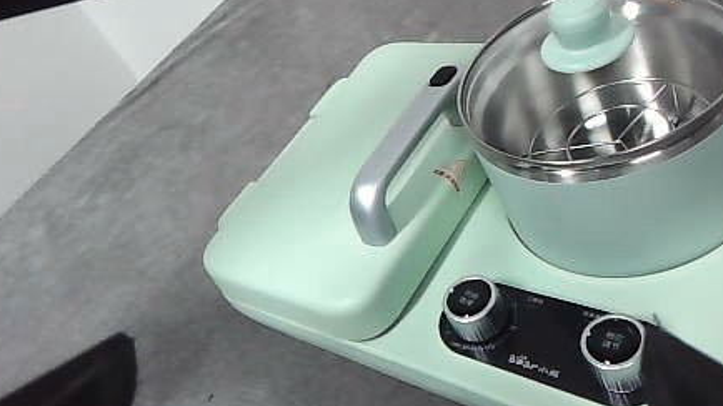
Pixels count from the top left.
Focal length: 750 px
Q: Is the lid seen at (613, 77) within a radius of 50 cm around the gripper fingertips?
1: Yes
2: No
A: 1
